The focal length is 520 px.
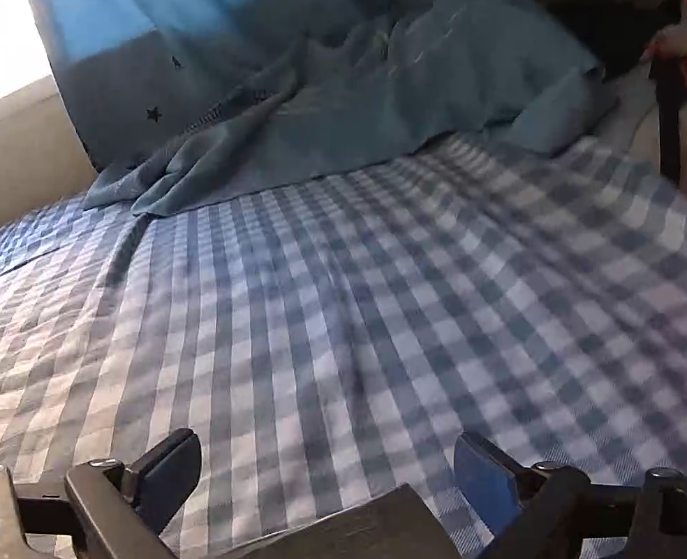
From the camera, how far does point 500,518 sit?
0.325ft

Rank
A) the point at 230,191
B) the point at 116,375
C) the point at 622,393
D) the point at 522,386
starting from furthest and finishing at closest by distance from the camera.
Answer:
the point at 230,191 → the point at 116,375 → the point at 522,386 → the point at 622,393

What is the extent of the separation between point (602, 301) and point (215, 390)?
28.5cm

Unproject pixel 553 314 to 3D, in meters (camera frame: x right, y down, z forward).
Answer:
(0.145, 0.023, 0.341)

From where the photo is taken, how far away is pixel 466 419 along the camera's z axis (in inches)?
11.35

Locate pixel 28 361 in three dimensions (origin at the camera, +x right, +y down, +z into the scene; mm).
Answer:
(-329, 81, 469)

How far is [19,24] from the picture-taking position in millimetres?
939

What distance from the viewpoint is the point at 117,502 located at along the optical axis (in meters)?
0.075

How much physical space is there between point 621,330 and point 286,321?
25.5 centimetres

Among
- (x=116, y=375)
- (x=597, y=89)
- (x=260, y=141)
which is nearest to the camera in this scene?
(x=116, y=375)

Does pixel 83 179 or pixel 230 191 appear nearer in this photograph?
pixel 230 191

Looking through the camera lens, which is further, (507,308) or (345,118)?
(345,118)

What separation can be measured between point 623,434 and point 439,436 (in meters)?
0.105

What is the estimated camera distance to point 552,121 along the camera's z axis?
599 millimetres

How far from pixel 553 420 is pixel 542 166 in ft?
1.194

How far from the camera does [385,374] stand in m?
0.339

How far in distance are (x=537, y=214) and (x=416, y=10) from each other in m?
0.723

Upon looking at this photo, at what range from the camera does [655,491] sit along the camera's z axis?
0.252 feet

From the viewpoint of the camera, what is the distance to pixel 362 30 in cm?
101.3

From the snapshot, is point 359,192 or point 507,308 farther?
point 359,192

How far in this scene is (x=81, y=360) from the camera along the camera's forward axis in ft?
1.458

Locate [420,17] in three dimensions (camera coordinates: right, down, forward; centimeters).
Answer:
(14.7, -49.7, 89.3)

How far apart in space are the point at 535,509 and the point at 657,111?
2.172 feet
